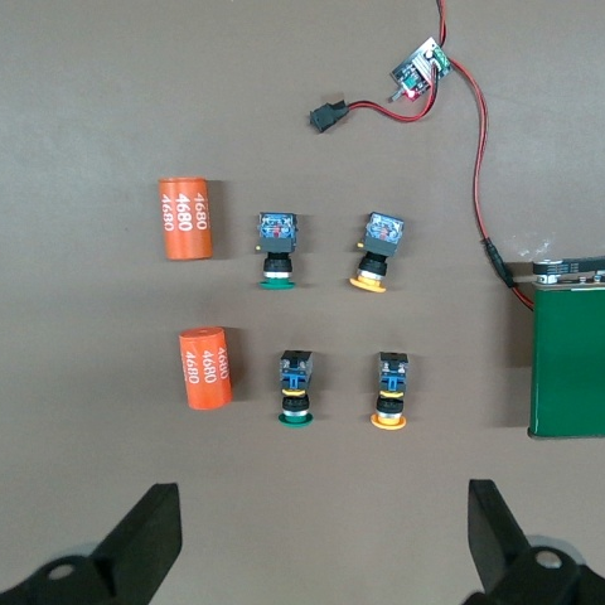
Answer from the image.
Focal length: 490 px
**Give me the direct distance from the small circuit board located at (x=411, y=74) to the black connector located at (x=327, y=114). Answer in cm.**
Straight line: 9.1cm.

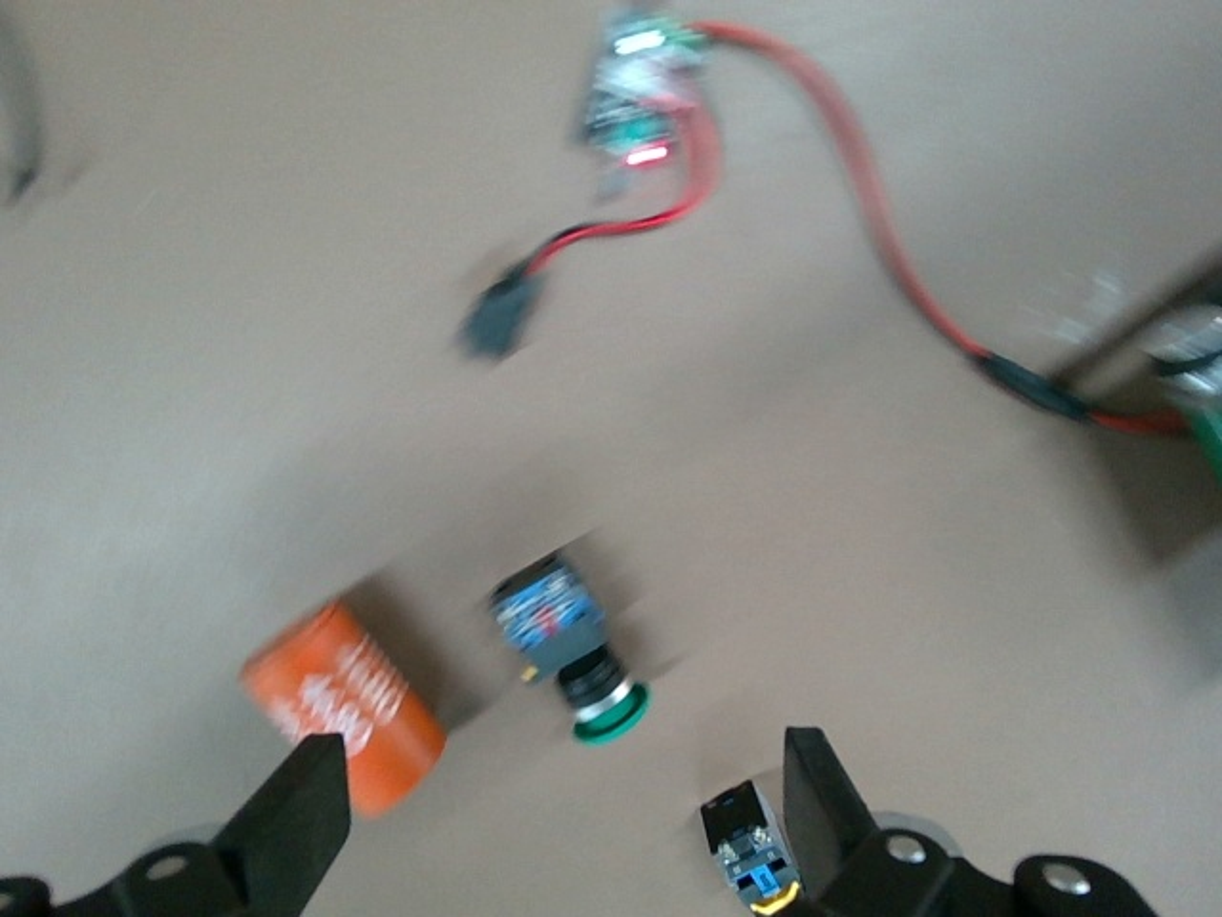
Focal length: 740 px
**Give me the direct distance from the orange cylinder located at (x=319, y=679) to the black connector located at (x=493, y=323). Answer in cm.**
Straight line: 15.6cm.

